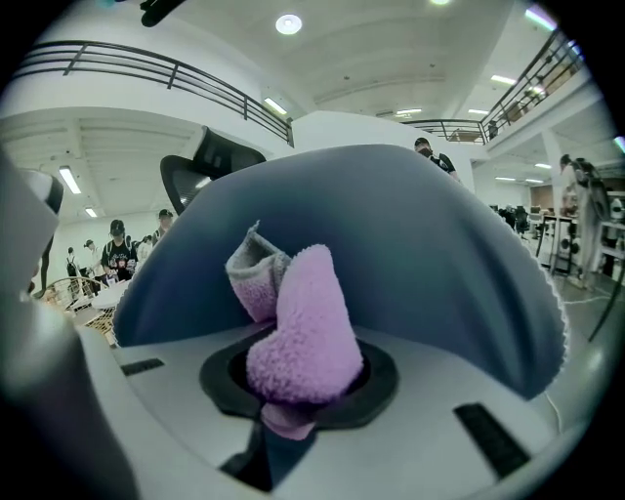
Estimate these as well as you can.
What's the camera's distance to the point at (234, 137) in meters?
1.78 m
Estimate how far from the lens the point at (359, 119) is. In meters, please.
2.37 m
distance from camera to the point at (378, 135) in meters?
2.29 m
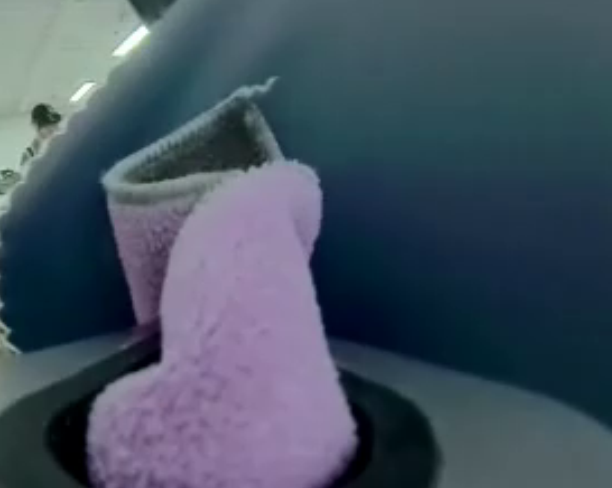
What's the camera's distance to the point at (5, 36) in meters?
2.09 m
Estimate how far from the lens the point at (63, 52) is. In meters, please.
2.95 m
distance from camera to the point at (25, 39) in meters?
2.30 m
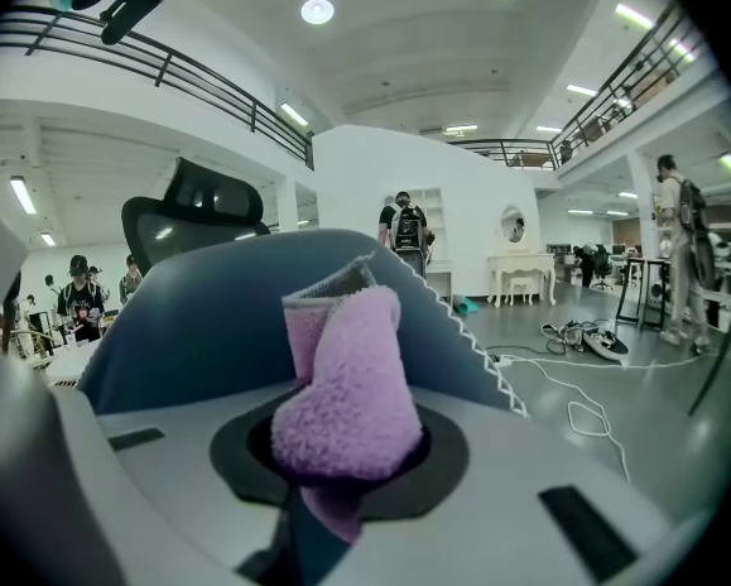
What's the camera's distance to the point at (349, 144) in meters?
2.86 m
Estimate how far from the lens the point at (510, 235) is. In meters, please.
2.49 m
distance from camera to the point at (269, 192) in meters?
3.19 m
